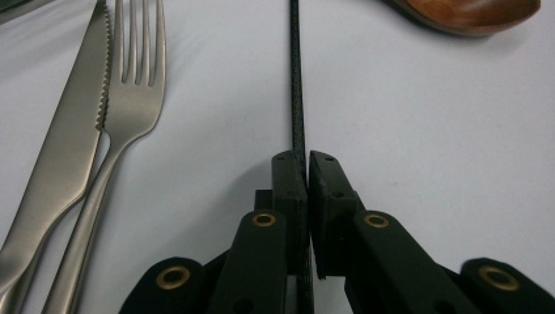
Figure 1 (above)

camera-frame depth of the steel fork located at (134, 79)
Approximately 12.9 centimeters.
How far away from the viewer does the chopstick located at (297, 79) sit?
Roughly 13.4 centimeters from the viewpoint.
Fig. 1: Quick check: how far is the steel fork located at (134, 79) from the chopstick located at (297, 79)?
Estimated: 7.5 centimeters.
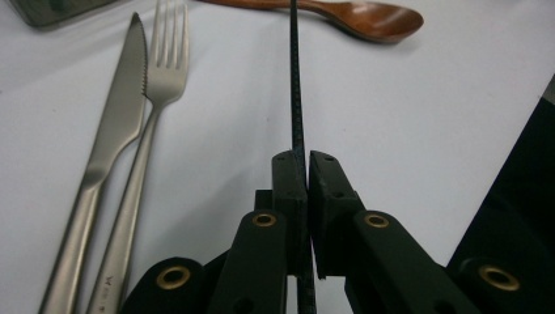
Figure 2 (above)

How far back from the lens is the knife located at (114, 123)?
It's 15.6 centimeters away.
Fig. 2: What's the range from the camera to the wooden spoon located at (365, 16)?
The depth is 22.3 centimeters.
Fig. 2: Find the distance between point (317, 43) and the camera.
The depth is 21.9 centimeters.
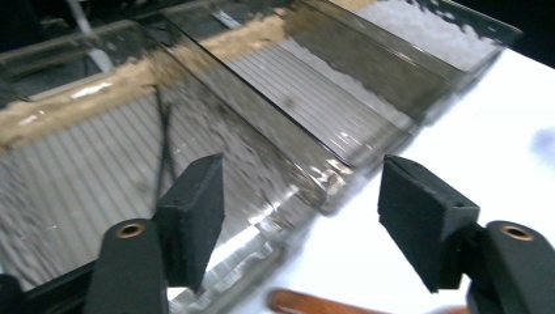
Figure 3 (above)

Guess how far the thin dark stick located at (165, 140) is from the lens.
Close to 28.4 centimeters.
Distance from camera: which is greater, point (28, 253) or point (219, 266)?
That would be point (219, 266).
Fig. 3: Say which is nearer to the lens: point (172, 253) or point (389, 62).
The closer one is point (172, 253).
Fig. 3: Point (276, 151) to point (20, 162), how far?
Around 24.0 centimeters.
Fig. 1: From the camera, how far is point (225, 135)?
Close to 12.5 centimeters.
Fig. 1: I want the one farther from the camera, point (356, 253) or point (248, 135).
Probably point (248, 135).
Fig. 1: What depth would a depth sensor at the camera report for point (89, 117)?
11.8 centimeters from the camera.
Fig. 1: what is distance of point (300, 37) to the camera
14.5 centimeters from the camera.
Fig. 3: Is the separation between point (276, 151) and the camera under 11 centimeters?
no
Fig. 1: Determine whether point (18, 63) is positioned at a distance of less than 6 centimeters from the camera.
no
